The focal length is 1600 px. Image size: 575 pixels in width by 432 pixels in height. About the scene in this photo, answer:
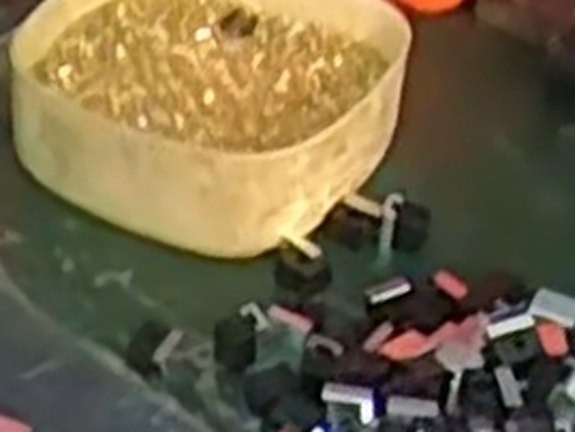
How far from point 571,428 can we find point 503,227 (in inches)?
4.60

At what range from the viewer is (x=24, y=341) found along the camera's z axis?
0.548 meters

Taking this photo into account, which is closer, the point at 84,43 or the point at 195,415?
the point at 195,415

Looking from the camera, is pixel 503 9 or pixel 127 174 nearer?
pixel 127 174

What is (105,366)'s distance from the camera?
1.798ft

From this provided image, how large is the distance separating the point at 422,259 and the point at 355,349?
0.075 metres

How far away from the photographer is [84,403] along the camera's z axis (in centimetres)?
53.0

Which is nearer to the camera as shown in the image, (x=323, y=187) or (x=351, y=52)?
(x=323, y=187)

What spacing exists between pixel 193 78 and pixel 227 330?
13.8 centimetres

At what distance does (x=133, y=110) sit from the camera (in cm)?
62.8

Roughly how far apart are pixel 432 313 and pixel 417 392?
0.163ft

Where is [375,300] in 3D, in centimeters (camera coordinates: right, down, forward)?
(3.1, 3.0, 58.3)

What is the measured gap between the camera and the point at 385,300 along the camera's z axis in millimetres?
581

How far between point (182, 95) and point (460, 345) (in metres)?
0.163

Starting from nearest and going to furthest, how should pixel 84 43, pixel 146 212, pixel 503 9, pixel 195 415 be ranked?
pixel 195 415 < pixel 146 212 < pixel 84 43 < pixel 503 9

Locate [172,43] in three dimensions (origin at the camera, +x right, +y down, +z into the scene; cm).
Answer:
(-4.8, -7.2, 67.4)

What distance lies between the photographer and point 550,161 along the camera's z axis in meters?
0.674

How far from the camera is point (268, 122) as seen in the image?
643mm

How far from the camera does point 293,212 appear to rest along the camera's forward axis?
60.1 centimetres

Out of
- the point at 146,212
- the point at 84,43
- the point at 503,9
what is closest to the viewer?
the point at 146,212

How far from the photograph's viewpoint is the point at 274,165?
589 mm

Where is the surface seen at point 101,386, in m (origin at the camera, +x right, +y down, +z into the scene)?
(-0.062, 0.057, 0.538)

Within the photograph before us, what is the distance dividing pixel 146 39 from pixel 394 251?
141mm
